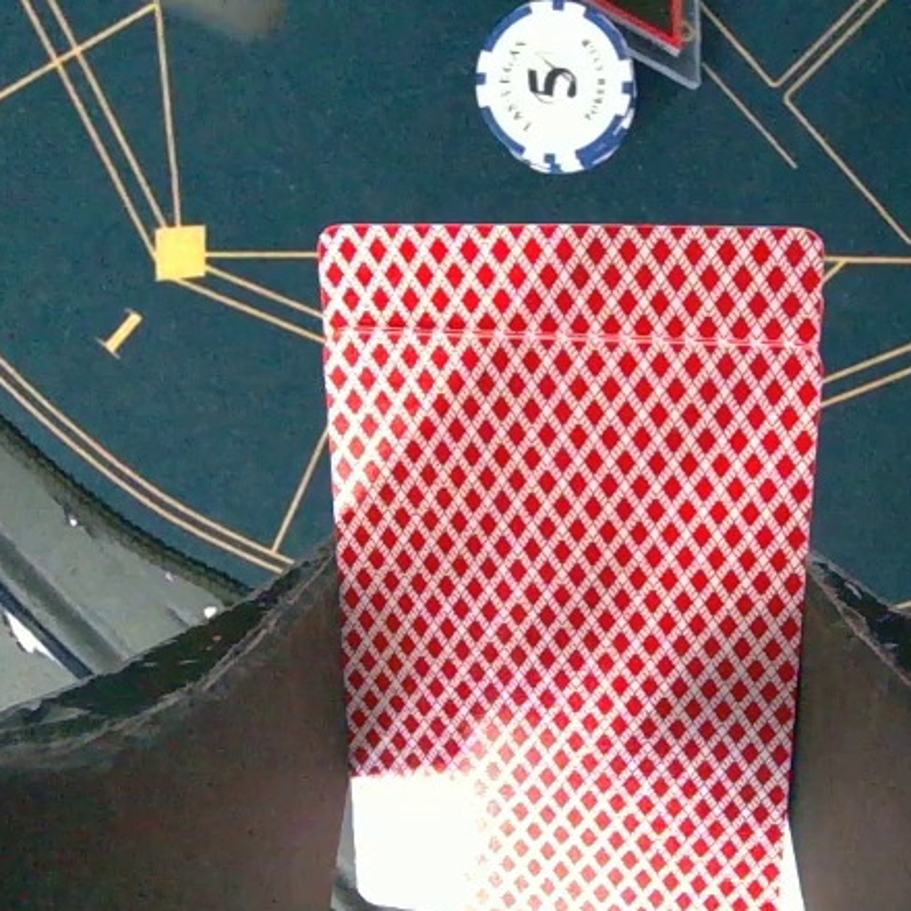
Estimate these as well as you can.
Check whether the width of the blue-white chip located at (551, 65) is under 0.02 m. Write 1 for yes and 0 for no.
0
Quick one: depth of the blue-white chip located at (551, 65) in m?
Approximately 0.229 m
